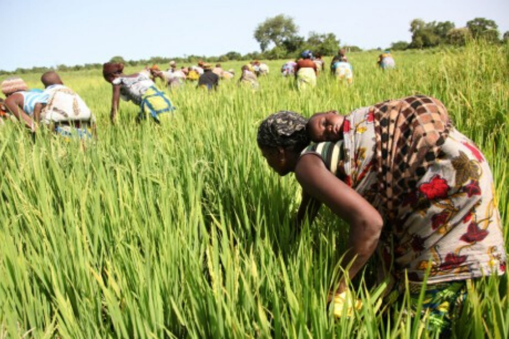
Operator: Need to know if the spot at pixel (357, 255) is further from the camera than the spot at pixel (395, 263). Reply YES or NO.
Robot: NO
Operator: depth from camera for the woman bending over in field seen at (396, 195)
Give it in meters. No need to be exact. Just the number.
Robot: 1.6
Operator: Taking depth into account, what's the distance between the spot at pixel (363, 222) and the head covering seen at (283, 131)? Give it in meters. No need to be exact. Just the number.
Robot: 0.5
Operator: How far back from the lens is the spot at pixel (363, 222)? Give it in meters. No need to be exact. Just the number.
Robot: 1.5
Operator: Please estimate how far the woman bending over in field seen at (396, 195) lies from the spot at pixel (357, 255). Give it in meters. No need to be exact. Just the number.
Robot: 0.3
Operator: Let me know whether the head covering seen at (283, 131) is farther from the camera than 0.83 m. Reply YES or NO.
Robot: YES
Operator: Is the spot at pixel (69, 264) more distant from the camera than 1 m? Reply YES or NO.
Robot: YES
